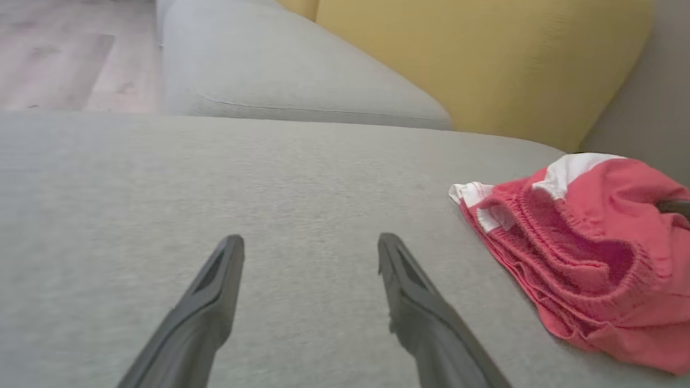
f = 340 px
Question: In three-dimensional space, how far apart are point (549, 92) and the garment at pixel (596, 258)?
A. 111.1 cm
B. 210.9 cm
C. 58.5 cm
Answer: C

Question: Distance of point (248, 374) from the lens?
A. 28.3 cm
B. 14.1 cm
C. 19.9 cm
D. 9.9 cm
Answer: B

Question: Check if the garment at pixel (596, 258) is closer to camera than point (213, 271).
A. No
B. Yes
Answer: A

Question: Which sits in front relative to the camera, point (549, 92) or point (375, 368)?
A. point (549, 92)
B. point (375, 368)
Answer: B

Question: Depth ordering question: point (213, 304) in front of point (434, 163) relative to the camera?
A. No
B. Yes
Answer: B

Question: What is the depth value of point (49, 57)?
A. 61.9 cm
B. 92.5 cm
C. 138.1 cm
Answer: C

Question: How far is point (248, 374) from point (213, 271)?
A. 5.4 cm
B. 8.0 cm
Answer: B

